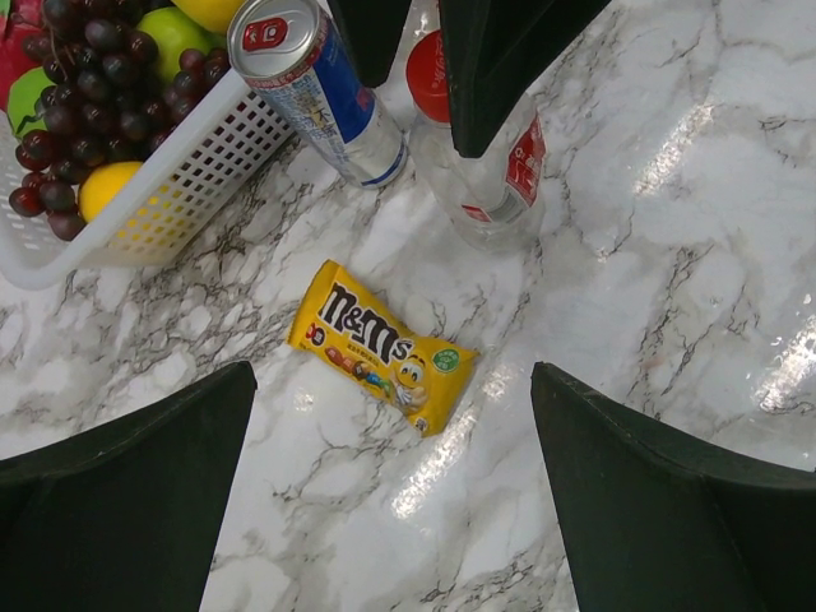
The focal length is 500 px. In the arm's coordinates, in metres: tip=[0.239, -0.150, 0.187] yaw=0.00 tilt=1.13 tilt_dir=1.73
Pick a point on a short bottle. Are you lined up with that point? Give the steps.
Short bottle: pixel (488, 194)
Spot straight below the gripper: (489, 403)
Gap right in the image ≈ 0.020 m
Gap up in the image ≈ 0.088 m
Image right, in the arm's axes = (cos(yaw), sin(yaw)) = (cos(0.00), sin(0.00)) = (1.000, 0.000)
Image up, in the arm's axes = (-sin(yaw), cos(yaw)) = (0.000, 1.000)
Move = gap right · image right + gap up · image up = 0.020 · (1.000, 0.000) + 0.088 · (0.000, 1.000) = (0.020, 0.088) m
New position = tip + move = (0.239, -0.150) + (0.020, 0.088) = (0.259, -0.062) m
Distance to move = √(0.020² + 0.088²) = 0.090 m
Lined up (within 0.02 m)? 0.090 ≥ 0.02, so no
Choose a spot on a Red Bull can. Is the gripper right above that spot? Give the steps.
Red Bull can: pixel (287, 51)
Spot straight below the gripper: (489, 403)
Gap right in the image ≈ -0.066 m
Gap up in the image ≈ 0.158 m
Image right, in the arm's axes = (cos(yaw), sin(yaw)) = (cos(0.00), sin(0.00)) = (1.000, 0.000)
Image up, in the arm's axes = (-sin(yaw), cos(yaw)) = (0.000, 1.000)
Move = gap right · image right + gap up · image up = -0.066 · (1.000, 0.000) + 0.158 · (0.000, 1.000) = (-0.066, 0.158) m
New position = tip + move = (0.239, -0.150) + (-0.066, 0.158) = (0.173, 0.008) m
Distance to move = √((-0.066)² + 0.158²) = 0.171 m
Lined up (within 0.02 m)? 0.171 ≥ 0.02, so no
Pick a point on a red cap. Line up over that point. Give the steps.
Red cap: pixel (426, 77)
Spot straight below the gripper: (489, 403)
Gap right in the image ≈ 0.009 m (as if seen from straight overhead; perspective puts the point's pixel left of the landing spot)
Gap up in the image ≈ 0.107 m
Image right, in the arm's axes = (cos(yaw), sin(yaw)) = (cos(0.00), sin(0.00)) = (1.000, 0.000)
Image up, in the arm's axes = (-sin(yaw), cos(yaw)) = (0.000, 1.000)
Move = gap right · image right + gap up · image up = 0.009 · (1.000, 0.000) + 0.107 · (0.000, 1.000) = (0.009, 0.107) m
New position = tip + move = (0.239, -0.150) + (0.009, 0.107) = (0.248, -0.043) m
Distance to move = √(0.009² + 0.107²) = 0.107 m
Lined up before the move (within 0.02 m)? 0.107 ≥ 0.02, so no
